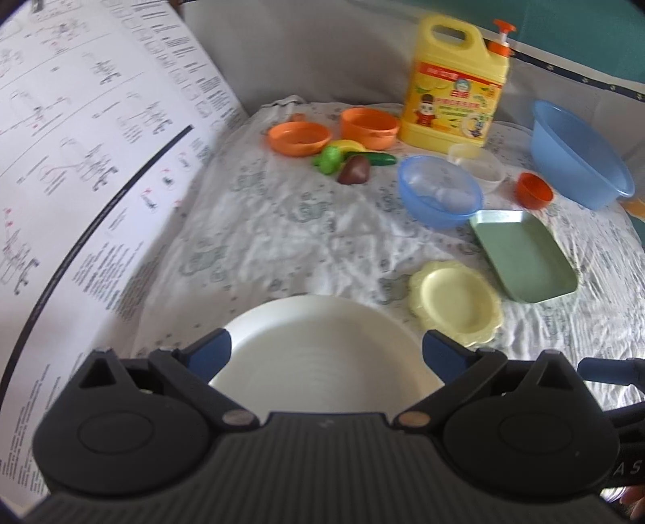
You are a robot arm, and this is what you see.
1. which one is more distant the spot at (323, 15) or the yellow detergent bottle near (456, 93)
spot at (323, 15)
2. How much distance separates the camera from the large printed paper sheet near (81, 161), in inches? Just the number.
9.8
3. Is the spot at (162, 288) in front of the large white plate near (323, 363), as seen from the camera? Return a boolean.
False
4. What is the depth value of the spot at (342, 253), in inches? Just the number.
11.8
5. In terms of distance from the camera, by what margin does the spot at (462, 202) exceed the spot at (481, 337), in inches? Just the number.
4.3
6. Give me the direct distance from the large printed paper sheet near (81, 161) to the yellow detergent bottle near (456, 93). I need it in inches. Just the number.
20.3
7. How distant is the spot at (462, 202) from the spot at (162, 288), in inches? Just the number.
14.0
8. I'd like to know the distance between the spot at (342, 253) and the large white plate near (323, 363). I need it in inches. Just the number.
4.7
